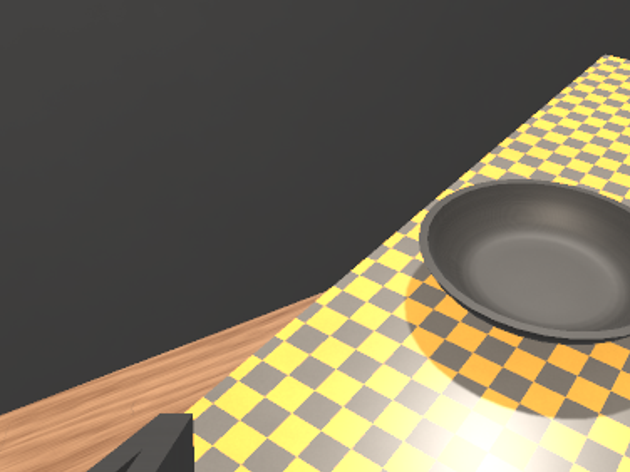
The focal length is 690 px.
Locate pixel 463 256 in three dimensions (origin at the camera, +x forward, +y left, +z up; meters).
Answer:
(0.241, -0.052, -0.007)

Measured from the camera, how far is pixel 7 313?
593mm

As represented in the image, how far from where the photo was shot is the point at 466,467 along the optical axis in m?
0.178

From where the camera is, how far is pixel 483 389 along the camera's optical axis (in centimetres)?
19.8

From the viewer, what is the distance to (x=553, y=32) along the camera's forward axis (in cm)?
73.2

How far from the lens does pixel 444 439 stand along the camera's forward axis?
0.185m

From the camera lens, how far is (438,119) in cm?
71.4

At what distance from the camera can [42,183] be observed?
1.798 ft

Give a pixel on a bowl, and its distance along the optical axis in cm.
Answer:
(552, 261), 23.9 cm

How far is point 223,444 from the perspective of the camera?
7.36 inches
